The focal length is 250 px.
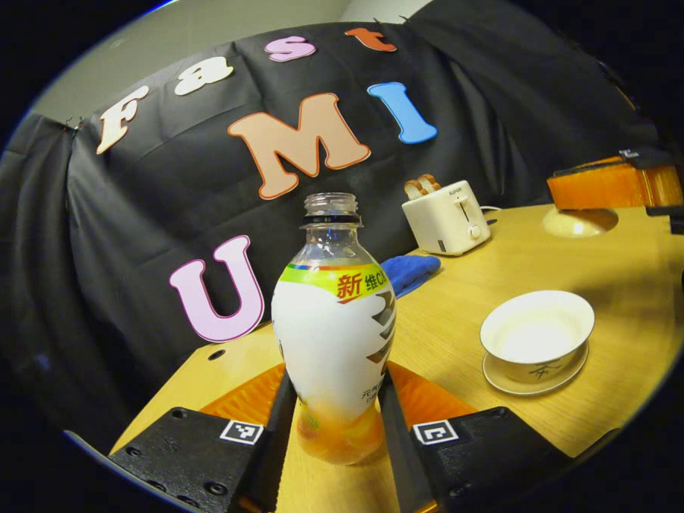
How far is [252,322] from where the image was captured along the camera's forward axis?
1.921 ft

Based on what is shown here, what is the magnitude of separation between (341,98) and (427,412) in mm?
899

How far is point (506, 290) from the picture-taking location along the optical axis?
0.883 ft

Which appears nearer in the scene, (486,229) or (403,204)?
(486,229)

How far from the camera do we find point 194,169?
22.69 inches

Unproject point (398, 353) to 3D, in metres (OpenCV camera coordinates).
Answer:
(0.065, 0.125, 0.250)

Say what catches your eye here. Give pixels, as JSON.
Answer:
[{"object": "open white teacup", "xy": [537, 336]}, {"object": "lid", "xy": [578, 222]}, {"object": "uncapped water bottle", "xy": [335, 332]}]

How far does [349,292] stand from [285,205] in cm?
59.7

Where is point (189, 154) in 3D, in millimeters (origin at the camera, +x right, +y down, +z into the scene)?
(-457, -353, 568)

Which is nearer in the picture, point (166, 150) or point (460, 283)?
point (460, 283)

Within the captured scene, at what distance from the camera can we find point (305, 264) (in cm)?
9.9

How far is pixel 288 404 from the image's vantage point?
9.7 centimetres

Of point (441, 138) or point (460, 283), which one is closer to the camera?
point (460, 283)

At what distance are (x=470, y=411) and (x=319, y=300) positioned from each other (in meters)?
0.087

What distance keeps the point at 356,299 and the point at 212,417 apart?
80 mm

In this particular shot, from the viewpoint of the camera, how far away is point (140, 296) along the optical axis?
545 millimetres

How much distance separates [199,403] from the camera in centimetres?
26.8

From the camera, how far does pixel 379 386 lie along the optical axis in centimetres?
10.9
